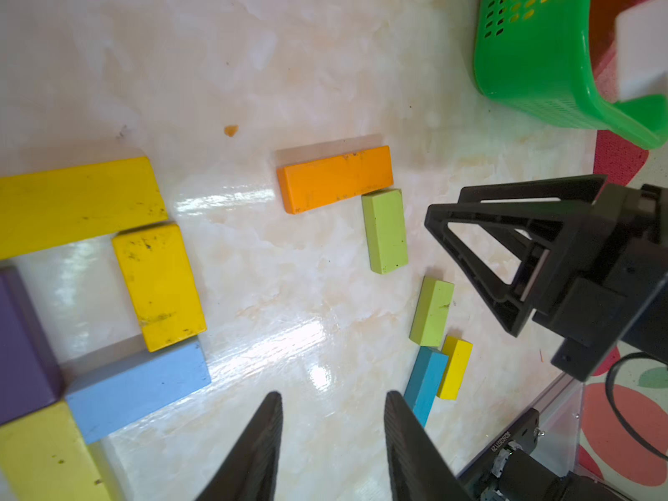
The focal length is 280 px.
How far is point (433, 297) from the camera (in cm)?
25.9
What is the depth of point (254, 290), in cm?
18.6
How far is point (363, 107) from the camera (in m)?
0.21
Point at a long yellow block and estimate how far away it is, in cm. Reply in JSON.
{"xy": [5, 218], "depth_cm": 11.4}
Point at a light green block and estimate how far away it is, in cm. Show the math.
Pixel: (383, 211)
Opposite edges: (381, 190), (390, 271)
Span in pixels = √((390 − 381)² + (271 − 190)²) = 81 px
Actual span ≈ 6.0 cm
Distance = focal length × actual span ÷ span in pixels = 280 × 6.0 ÷ 81 = 20.7 cm
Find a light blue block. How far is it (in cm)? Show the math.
Pixel: (133, 387)
Opposite edges: (125, 358), (152, 412)
Span in pixels = √((152 − 125)² + (412 − 358)²) = 60 px
Actual span ≈ 3.1 cm
Distance = focal length × actual span ÷ span in pixels = 280 × 3.1 ÷ 60 = 14.5 cm
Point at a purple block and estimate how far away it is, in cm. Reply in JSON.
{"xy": [13, 347], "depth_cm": 12.0}
